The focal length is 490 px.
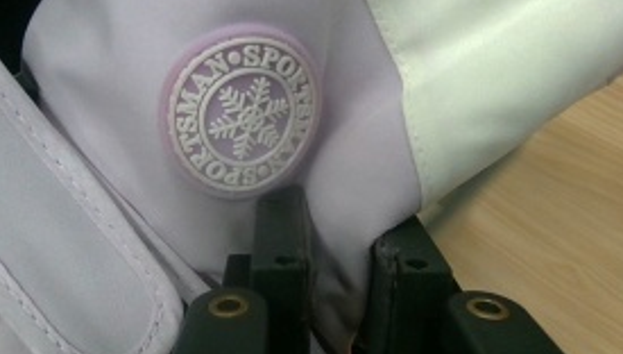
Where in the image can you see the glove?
(175, 130)

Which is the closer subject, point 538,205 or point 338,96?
point 338,96

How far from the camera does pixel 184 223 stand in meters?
0.088

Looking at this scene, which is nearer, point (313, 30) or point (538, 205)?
point (313, 30)

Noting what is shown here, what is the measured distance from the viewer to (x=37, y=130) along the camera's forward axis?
8.3cm

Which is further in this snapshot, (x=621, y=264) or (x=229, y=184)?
(x=621, y=264)

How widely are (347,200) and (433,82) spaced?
25 mm

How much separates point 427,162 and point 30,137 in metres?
0.068

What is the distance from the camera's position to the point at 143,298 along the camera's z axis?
78 mm

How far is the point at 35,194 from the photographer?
0.260 feet

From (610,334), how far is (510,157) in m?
0.122

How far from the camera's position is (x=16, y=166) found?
80 millimetres

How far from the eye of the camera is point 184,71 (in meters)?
0.079

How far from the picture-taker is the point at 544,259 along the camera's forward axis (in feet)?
0.961

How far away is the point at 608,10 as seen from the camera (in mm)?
85

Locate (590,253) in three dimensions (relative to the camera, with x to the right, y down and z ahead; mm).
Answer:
(162, 45, 295)

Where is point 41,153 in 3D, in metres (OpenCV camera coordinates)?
(-0.046, -0.004, 0.081)

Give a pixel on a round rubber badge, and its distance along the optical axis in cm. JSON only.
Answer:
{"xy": [241, 110], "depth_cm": 8.4}

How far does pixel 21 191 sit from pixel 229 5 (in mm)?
46
